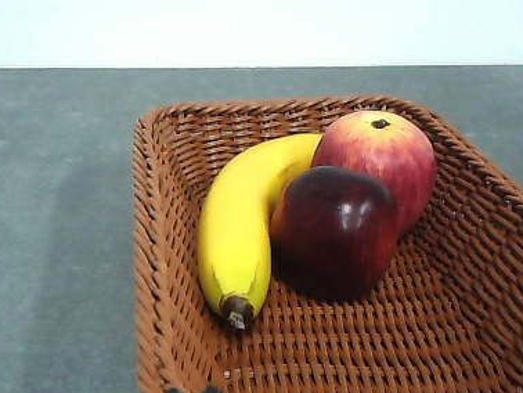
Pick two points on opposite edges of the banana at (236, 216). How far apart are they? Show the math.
True size ≈ 3.8 cm
Endpoints: (202, 205), (269, 228)
Size in the image = √((269 − 202)² + (228 − 205)²) = 71 px
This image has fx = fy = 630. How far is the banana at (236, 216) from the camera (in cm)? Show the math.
Depth = focal length × true size ÷ size in the image = 630 × 3.8 ÷ 71 = 33.7 cm
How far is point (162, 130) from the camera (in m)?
0.402
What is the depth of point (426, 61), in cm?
71.2
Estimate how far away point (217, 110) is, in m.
0.421
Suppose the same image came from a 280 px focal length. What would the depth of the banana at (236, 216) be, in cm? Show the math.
Depth = focal length × true size ÷ size in the image = 280 × 3.8 ÷ 71 = 15.0 cm
